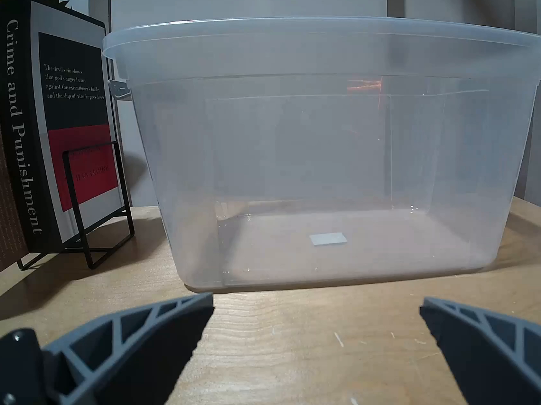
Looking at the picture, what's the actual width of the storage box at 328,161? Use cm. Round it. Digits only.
22

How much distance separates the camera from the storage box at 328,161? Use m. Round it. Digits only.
0.25

